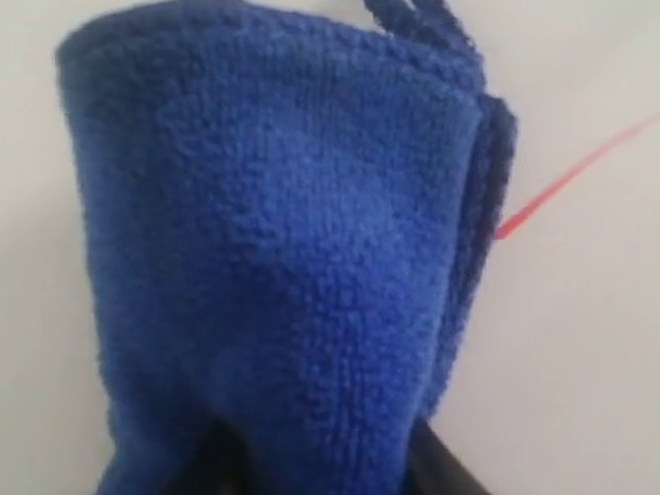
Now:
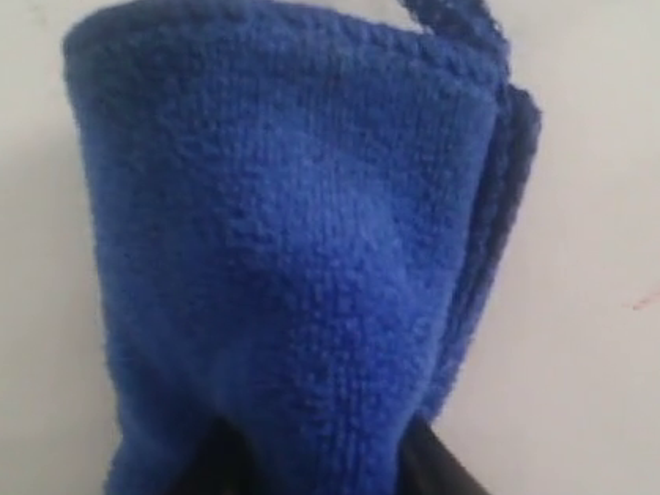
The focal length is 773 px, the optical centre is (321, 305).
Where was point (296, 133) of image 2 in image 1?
moved
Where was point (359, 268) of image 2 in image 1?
moved
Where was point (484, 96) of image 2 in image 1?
moved
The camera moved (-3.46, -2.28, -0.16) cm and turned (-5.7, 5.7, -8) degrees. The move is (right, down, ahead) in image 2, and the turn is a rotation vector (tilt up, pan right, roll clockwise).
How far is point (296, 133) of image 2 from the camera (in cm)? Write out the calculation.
In image 1: it moved, so can't triangulate
Depth ~ 9.7 cm
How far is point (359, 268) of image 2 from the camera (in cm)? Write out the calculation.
In image 1: it moved, so can't triangulate
Depth ~ 9.8 cm
